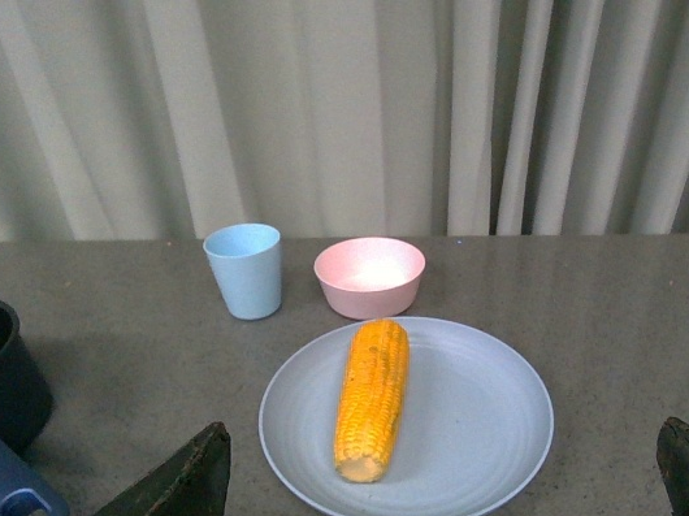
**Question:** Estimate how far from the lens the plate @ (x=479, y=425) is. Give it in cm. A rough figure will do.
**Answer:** about 41 cm

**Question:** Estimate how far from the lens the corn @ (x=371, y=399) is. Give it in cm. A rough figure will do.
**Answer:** about 38 cm

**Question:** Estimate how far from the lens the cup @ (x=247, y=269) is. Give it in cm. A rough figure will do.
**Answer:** about 51 cm

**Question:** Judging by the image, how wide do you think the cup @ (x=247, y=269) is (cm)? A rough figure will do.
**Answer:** about 6 cm

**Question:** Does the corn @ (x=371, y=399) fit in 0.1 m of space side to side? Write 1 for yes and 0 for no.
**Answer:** 1

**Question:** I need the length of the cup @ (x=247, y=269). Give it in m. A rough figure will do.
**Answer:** about 0.11 m

